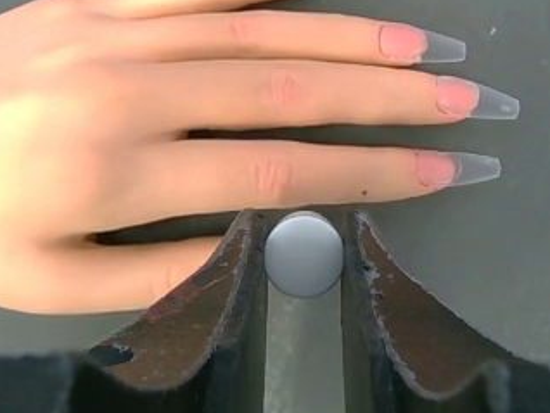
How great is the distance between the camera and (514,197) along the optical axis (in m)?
0.173

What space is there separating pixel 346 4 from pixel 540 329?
101mm

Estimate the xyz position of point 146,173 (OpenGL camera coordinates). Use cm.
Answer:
(-3.1, 0.8, -16.7)

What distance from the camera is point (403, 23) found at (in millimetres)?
181

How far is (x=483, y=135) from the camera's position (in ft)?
0.574

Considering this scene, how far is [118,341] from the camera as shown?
0.083 metres

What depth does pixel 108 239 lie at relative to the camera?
0.193 m

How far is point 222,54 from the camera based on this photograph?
17.4cm

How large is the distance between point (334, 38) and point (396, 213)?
4.9cm

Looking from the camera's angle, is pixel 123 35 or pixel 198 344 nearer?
pixel 198 344

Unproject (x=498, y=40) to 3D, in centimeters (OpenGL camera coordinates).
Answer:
(6.0, 4.5, -17.5)

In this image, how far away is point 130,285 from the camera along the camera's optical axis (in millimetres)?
178

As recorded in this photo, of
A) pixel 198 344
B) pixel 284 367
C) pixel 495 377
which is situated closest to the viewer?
pixel 495 377

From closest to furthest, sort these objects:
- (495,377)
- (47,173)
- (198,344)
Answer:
(495,377) → (198,344) → (47,173)

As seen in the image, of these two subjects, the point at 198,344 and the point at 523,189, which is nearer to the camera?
the point at 198,344

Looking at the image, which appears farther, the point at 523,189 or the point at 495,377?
the point at 523,189

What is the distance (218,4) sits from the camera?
0.593ft

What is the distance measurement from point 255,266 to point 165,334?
31 millimetres

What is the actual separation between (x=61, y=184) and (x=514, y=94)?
0.117 meters

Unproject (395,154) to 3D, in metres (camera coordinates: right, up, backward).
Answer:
(0.031, 0.013, -0.171)

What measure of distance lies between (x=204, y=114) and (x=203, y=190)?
0.062ft

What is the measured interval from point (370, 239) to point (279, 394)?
0.077 metres

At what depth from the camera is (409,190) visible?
17.1cm
